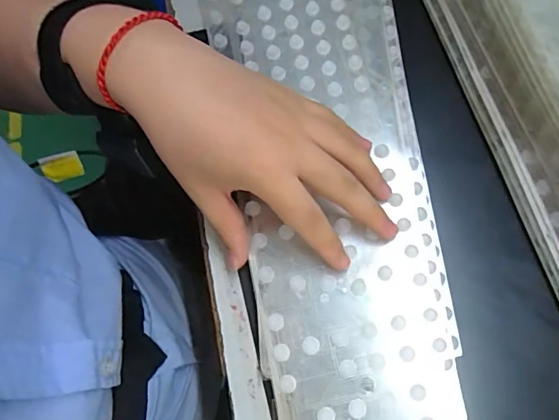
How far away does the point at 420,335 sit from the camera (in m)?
0.27

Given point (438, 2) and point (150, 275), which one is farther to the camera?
point (150, 275)

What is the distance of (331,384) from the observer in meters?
0.27

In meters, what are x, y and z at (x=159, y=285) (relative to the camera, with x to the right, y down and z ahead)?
(-0.103, 0.068, 0.412)

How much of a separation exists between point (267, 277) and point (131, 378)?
5.45 inches

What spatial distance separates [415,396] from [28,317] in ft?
0.73

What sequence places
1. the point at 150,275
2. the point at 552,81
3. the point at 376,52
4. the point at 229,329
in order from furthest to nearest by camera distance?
1. the point at 150,275
2. the point at 376,52
3. the point at 229,329
4. the point at 552,81

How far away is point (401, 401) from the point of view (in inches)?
10.04

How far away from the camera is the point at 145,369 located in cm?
36.4

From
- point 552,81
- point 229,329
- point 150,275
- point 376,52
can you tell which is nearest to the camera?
point 552,81

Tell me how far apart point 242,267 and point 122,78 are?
0.13 metres

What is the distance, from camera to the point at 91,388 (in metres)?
0.27

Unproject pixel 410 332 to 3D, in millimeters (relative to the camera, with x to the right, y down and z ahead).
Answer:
(82, 77, 268)

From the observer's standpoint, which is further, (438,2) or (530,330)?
(438,2)

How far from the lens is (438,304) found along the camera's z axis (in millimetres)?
277

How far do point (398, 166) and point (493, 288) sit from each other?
0.351 ft

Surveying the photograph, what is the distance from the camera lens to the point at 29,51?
33.6 cm

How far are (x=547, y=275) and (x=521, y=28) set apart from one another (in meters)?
0.16

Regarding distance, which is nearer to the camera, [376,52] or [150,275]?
[376,52]

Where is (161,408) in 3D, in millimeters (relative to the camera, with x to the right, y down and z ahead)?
(-92, 160, 368)

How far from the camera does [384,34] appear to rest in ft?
1.16

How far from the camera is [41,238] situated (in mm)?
287

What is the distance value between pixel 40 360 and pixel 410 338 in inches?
8.17
